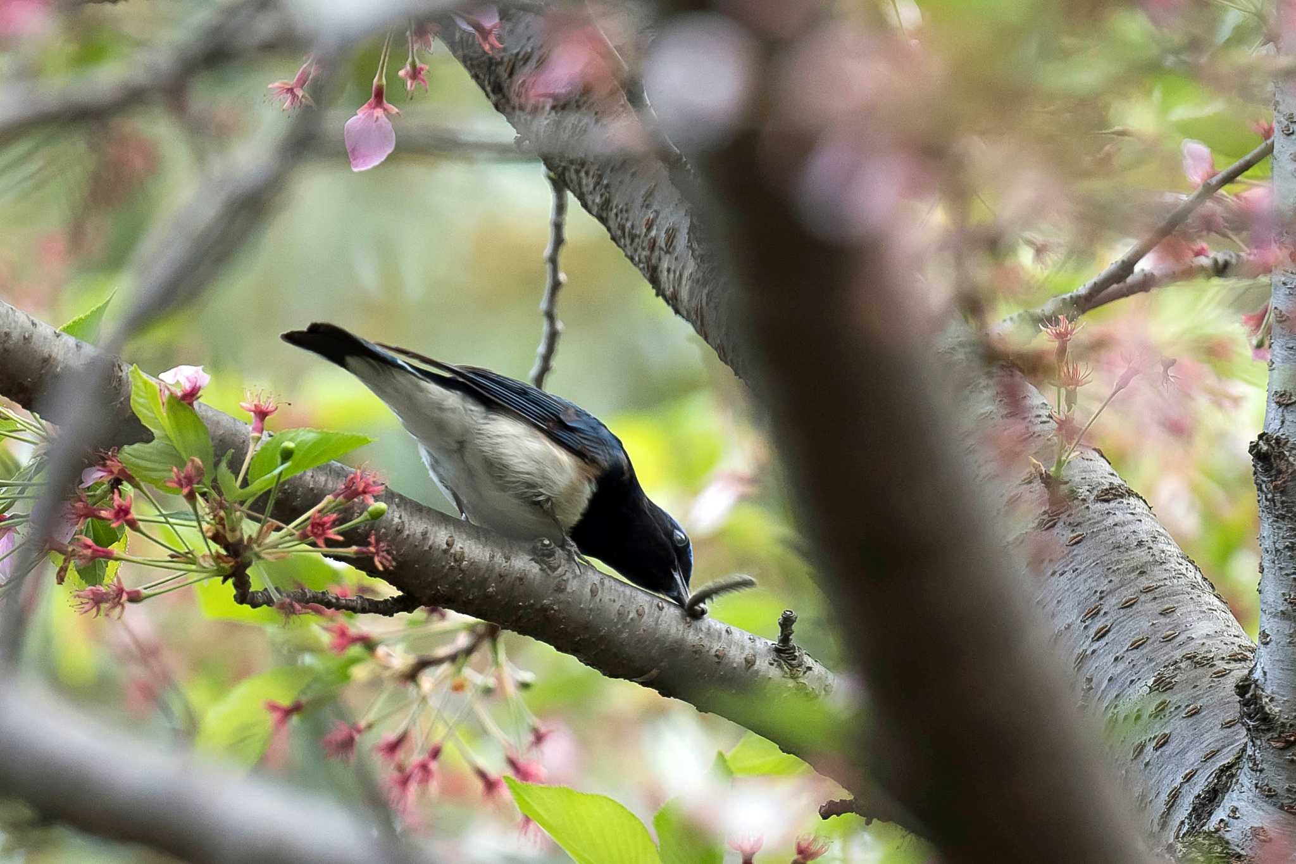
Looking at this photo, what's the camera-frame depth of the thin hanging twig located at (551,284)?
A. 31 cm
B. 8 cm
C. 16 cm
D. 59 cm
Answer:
D
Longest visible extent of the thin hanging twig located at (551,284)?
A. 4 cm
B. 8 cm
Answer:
B
